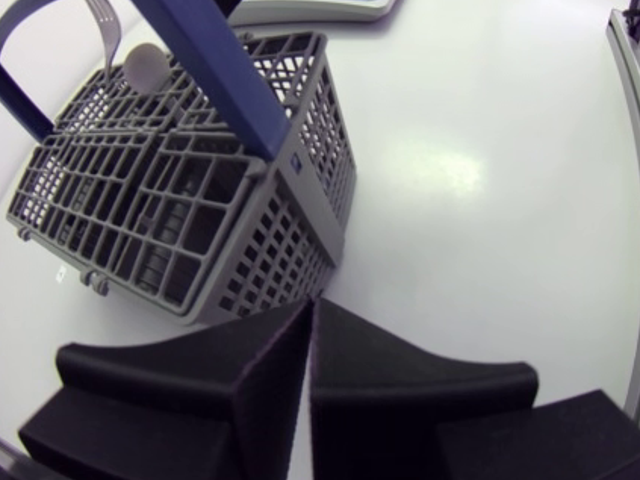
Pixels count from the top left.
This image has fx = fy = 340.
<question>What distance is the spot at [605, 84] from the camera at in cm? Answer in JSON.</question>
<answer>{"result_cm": 22.7}</answer>
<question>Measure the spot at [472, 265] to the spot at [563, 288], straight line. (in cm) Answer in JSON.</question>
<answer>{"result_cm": 6.6}</answer>
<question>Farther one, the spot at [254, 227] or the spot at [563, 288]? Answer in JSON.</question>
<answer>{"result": "spot at [563, 288]"}</answer>
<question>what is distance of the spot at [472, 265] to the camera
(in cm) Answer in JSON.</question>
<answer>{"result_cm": 20.4}</answer>
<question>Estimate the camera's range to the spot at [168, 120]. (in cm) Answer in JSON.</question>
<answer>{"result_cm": 14.9}</answer>
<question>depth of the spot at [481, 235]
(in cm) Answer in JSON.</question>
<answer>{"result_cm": 21.0}</answer>
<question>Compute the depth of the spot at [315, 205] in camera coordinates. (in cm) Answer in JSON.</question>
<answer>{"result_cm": 16.6}</answer>
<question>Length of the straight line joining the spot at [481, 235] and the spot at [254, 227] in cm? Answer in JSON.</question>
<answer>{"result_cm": 15.6}</answer>
